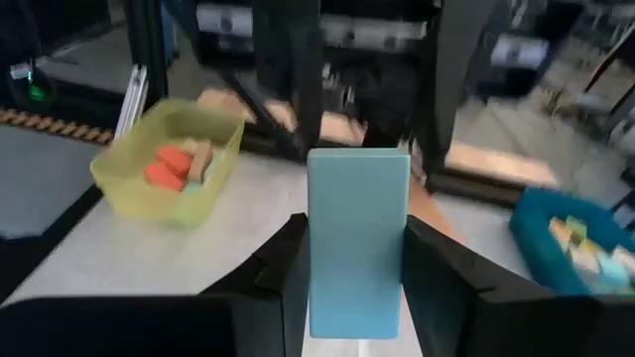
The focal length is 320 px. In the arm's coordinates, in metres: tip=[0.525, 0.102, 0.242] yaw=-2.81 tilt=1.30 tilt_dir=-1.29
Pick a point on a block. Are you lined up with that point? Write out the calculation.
Block: at (358, 207)
Spot straight below the gripper: (350, 233)
Error right in the image ~ -0.001 m
Error up in the image ~ -0.004 m
Image right, in the arm's axes = (cos(yaw), sin(yaw)) = (cos(-2.81), sin(-2.81)) = (-0.946, -0.326)
Image up, in the arm's axes = (-sin(yaw), cos(yaw)) = (0.326, -0.946)
Move = error right * image right + error up * image up = -0.001 * (-0.946, -0.326) + (-0.004) * (0.326, -0.946) = (0.000, 0.004) m
Target = tip + move = (0.525, 0.102) + (0.000, 0.004) = (0.525, 0.106) m
Length of the move = sqrt(0.000**2 + 0.004**2) = 0.004 m
Lined up (within 0.02 m)? 0.004 < 0.02, so yes
